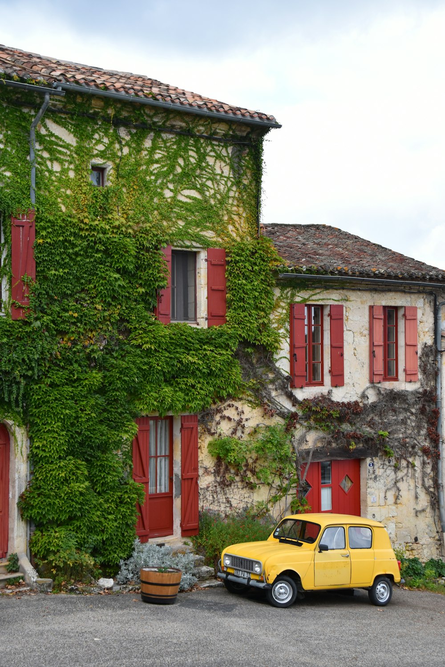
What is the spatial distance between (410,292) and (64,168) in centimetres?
872

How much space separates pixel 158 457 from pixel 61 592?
3.26m

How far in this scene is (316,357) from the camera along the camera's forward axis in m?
15.1

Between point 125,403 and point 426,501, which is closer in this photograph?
point 125,403

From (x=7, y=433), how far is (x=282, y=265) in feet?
21.2

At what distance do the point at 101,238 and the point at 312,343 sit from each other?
18.1 feet

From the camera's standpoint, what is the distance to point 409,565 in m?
15.5

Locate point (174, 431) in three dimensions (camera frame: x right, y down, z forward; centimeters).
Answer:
(-94, 192, 1322)

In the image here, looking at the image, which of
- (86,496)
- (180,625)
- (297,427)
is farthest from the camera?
(297,427)

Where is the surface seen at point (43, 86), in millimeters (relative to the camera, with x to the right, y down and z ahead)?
(-3021, -4169, 11375)

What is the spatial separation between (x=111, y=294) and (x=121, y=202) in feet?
5.78

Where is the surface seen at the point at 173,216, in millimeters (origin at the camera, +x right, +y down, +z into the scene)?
(-948, -2272, 13117)

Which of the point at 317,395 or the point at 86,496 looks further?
the point at 317,395

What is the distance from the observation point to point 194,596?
10.9m

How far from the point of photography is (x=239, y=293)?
1373 cm

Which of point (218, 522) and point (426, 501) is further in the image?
point (426, 501)

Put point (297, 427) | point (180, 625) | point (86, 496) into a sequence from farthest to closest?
point (297, 427)
point (86, 496)
point (180, 625)

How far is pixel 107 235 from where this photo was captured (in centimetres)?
1211

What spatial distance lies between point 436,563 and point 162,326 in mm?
9010

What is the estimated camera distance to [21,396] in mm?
11172

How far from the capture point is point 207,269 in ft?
44.3

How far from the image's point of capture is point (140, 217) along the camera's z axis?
12.6m

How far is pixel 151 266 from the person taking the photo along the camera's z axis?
41.3ft
